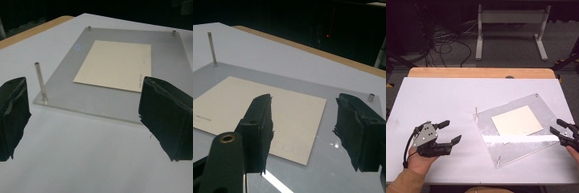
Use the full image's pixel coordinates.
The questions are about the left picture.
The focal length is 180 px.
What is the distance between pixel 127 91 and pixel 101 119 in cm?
7.8

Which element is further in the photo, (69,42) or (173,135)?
(69,42)

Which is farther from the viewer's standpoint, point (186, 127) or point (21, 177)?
point (21, 177)

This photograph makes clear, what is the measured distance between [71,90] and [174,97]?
0.224m

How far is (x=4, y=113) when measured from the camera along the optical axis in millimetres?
72

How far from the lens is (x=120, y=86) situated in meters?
0.307

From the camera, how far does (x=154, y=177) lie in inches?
7.54

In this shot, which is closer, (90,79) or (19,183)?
(19,183)

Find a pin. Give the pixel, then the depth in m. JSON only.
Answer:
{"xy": [40, 82], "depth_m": 0.259}

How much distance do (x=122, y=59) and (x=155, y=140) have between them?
20.5cm

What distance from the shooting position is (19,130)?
0.279 feet

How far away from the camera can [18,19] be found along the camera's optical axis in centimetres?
219.5

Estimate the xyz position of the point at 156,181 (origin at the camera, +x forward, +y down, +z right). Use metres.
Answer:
(0.188, 0.087, 0.061)

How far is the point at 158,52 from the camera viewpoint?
40.8 cm

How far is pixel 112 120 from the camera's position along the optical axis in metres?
0.250

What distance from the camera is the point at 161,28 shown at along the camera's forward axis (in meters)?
0.530

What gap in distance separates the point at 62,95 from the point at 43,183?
0.142 meters

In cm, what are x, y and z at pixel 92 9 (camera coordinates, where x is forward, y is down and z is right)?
(116.3, -58.0, -2.7)
